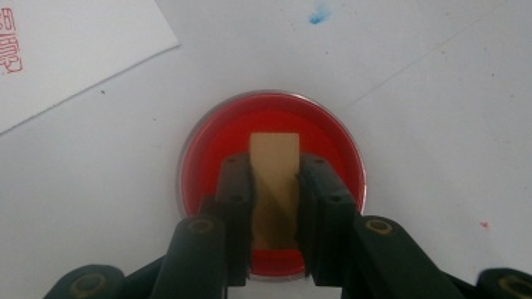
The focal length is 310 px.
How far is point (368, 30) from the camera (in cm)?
15.7
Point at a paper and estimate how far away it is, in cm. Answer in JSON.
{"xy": [34, 50], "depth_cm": 14.0}
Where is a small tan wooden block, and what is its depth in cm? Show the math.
Pixel: (274, 146)
Endpoints: (274, 133), (274, 248)
Apparent size = 248 - 133 = 115 px
Actual size ≈ 3.6 cm
Distance from the camera = focal length × actual size / apparent size = 310 × 3.6 / 115 = 9.7 cm
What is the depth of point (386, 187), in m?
0.146
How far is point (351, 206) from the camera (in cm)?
7.4
